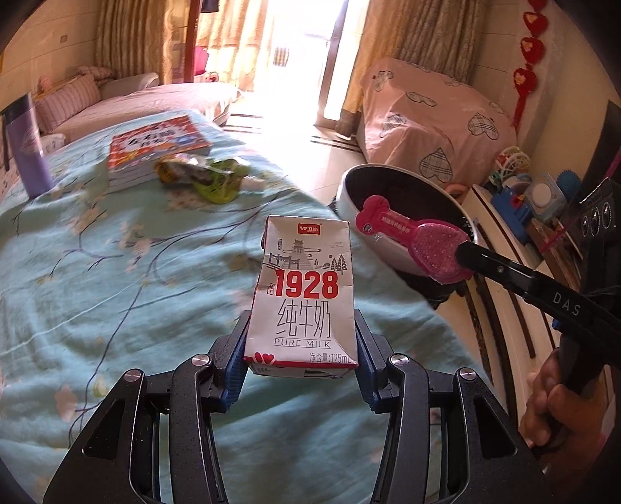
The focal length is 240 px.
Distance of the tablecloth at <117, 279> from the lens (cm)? 17.3 cm
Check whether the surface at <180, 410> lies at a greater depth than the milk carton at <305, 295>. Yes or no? no
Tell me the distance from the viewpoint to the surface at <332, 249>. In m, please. 0.124 m
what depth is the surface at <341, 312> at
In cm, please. 10.2 cm
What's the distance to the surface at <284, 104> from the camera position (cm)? 251.4 cm
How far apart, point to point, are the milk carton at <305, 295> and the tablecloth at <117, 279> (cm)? 18.2 cm
